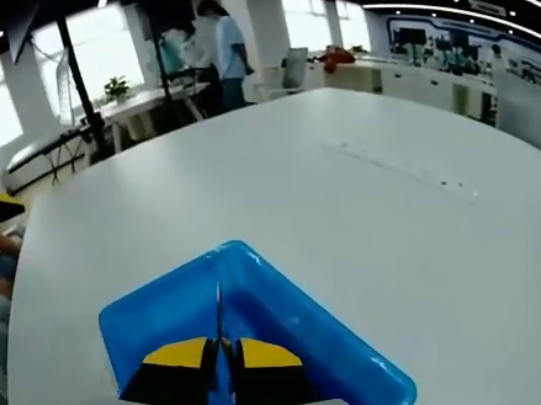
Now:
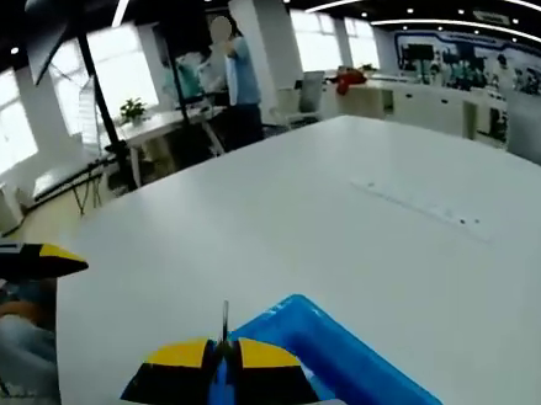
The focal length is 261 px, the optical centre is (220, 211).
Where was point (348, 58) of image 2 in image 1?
[338, 39]
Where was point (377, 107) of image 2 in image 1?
[366, 86]
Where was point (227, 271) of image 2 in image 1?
[185, 227]
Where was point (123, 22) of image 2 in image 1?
[109, 2]
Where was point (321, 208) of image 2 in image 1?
[291, 167]
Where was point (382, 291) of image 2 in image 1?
[355, 248]
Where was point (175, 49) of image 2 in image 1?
[157, 26]
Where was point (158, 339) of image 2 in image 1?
[107, 297]
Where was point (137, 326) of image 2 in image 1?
[89, 285]
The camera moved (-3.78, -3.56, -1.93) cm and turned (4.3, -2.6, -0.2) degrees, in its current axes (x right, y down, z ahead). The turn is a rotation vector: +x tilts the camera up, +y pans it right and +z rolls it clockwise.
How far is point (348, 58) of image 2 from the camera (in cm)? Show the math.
Same point in image 1: (338, 39)
Lens distortion: too large to triangulate
Depth ~ 472.4 cm
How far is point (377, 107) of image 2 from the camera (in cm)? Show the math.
Same point in image 1: (366, 86)
Lens distortion: too large to triangulate
Depth ~ 237.1 cm
